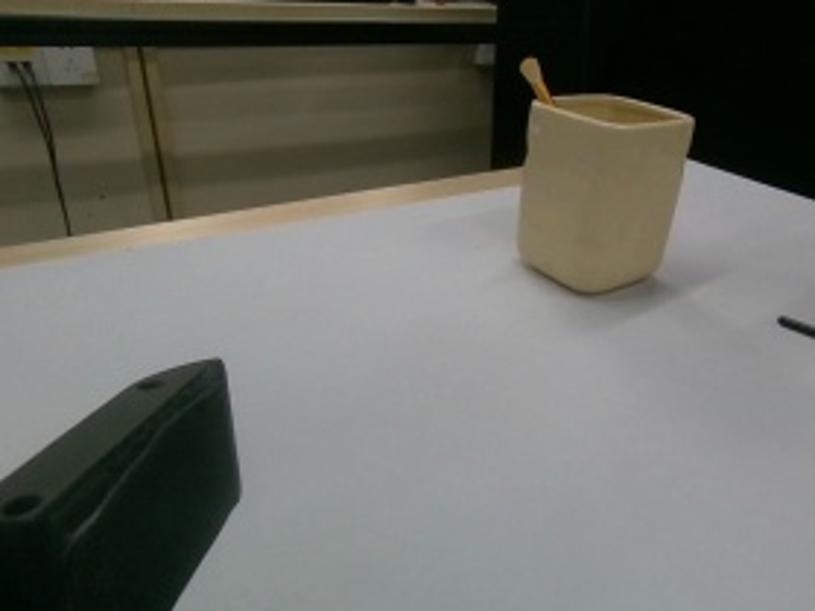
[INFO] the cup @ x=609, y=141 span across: 10 centimetres.
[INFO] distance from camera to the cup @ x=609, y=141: 36 centimetres.
